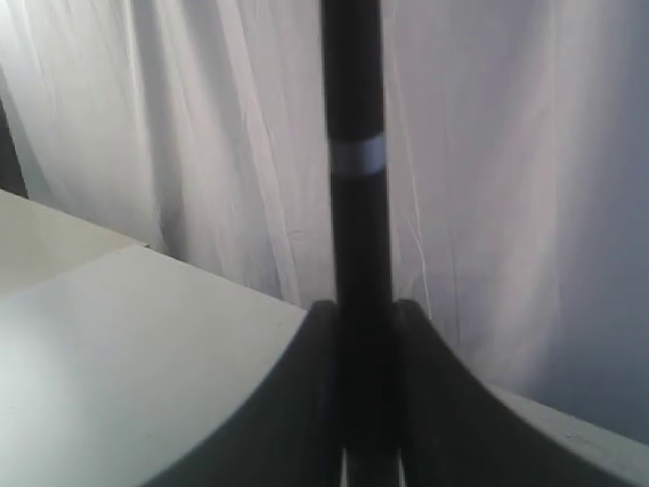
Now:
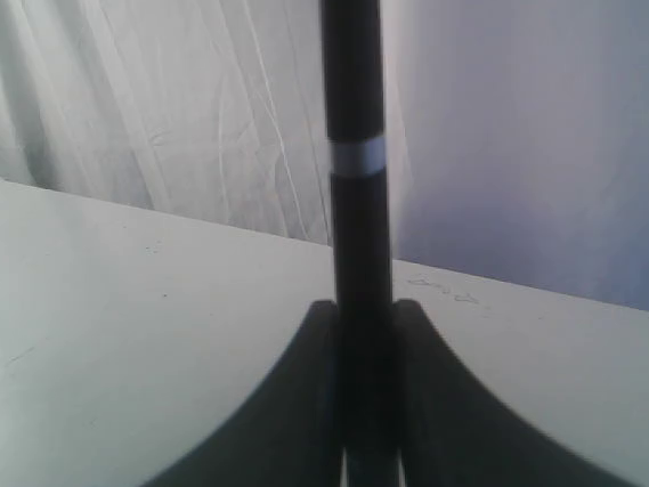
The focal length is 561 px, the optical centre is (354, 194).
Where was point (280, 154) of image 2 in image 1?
[420, 274]
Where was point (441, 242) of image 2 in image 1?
[582, 388]
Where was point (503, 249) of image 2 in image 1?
[646, 407]
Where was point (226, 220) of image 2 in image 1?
hidden
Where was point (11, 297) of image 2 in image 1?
[194, 391]
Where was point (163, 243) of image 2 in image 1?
hidden
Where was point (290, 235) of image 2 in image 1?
hidden
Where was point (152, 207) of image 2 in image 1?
[279, 288]
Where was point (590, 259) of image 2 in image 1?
out of view
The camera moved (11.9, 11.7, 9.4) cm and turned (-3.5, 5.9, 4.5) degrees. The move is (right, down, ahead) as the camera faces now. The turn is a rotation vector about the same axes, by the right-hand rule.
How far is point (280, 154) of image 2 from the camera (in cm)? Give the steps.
In image 1: (420, 274)
Lens distortion: small
With the camera's turn undone = (420, 274) rotated by (3.5, -5.9, -4.5) degrees = (366, 236)
Shift in x = 366 - 280 = 86 px
Pixels from centre = 366 - 354 = 12 px
Depth = (focal length * move right - pixels from centre * move ahead) / shift = (561 * 11.9 - 12 * 9.4) / 86 = (6675.9 - 112.8) / 86 = 6563.1 / 86 = 76.3 cm
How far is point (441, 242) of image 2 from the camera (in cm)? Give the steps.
In image 1: (582, 388)
Lens distortion: small
With the camera's turn undone = (582, 388) rotated by (3.5, -5.9, -4.5) degrees = (526, 329)
Shift in y = 329 - 242 = 87 px
Pixels from centre = 329 - 194 = 135 px
Depth = (focal length * move down - pixels from centre * move ahead) / shift = (561 * 11.7 - 135 * 9.4) / 87 = (6563.7 - 1269) / 87 = 5294.7 / 87 = 60.9 cm
